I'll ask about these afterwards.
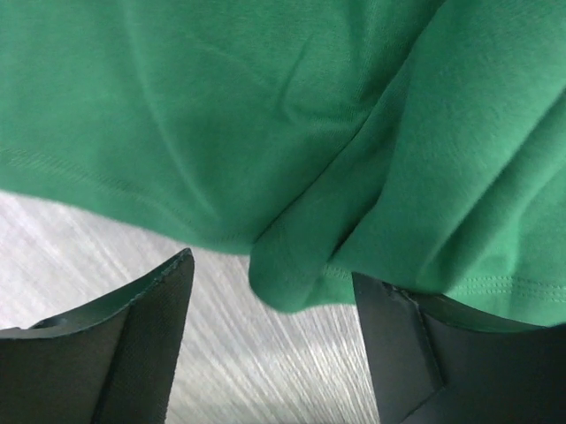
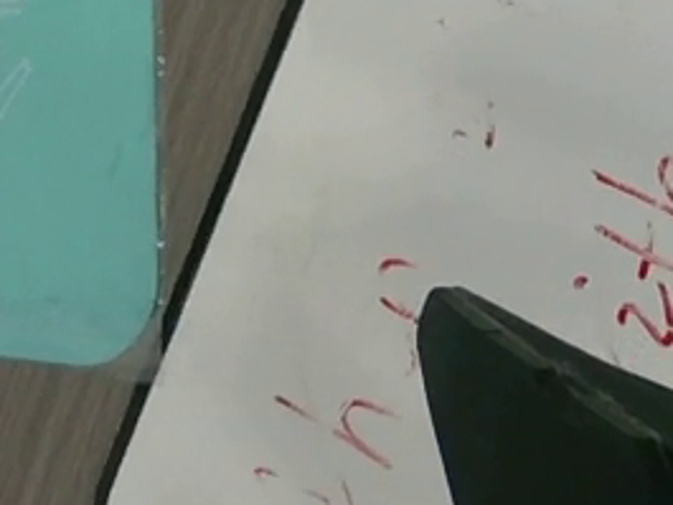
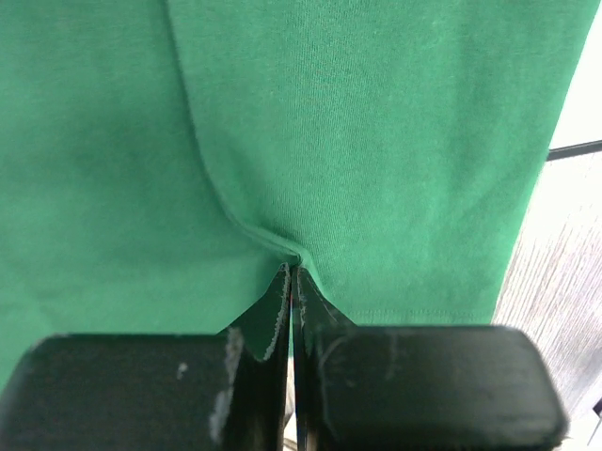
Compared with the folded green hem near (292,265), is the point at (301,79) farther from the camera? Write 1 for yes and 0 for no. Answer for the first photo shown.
0
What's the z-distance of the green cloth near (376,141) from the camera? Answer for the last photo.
13.6 cm
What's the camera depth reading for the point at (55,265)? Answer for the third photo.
15.4 cm
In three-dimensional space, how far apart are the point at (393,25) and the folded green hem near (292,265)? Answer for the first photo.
9.1 cm
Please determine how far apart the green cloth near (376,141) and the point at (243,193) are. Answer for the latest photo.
5.4 cm
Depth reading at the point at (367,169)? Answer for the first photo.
12.3 cm
